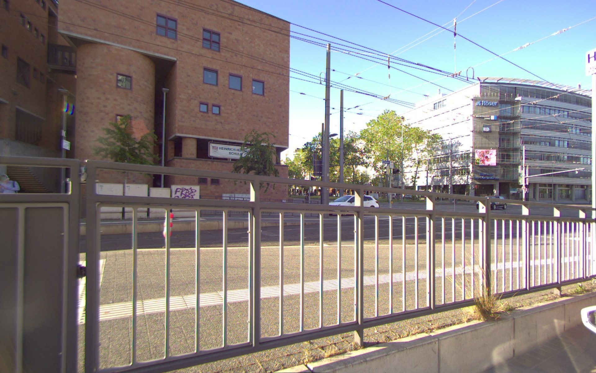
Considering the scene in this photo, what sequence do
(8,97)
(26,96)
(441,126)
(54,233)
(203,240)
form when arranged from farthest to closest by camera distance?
(441,126), (26,96), (8,97), (54,233), (203,240)

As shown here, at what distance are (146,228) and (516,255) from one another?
10.2 meters

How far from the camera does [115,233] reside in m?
9.39

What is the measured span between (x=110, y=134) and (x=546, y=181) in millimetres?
84897

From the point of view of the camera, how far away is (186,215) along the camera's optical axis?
1325 centimetres

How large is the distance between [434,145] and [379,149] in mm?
11259

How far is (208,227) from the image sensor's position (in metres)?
11.2

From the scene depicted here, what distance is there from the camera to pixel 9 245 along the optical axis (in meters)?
7.15

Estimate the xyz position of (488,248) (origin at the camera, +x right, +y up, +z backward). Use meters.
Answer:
(4.04, -1.23, -6.55)

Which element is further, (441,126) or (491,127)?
(441,126)

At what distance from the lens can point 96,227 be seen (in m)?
9.39

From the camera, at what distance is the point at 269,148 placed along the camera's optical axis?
27.1 metres

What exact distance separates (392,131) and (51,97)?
56.3m

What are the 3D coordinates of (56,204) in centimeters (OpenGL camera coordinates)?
(-905, -57, -1132)

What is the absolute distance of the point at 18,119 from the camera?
96.9 ft

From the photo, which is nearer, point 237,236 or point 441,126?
point 237,236

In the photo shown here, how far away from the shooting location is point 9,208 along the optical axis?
1040 cm

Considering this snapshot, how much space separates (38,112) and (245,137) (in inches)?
880

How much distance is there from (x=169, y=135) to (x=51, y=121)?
1570cm

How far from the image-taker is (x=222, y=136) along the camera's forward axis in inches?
1198

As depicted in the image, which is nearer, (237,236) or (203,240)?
(203,240)

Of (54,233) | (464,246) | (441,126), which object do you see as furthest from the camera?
(441,126)

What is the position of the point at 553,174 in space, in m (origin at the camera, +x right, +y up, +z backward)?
(56.72, 3.07, -68.61)
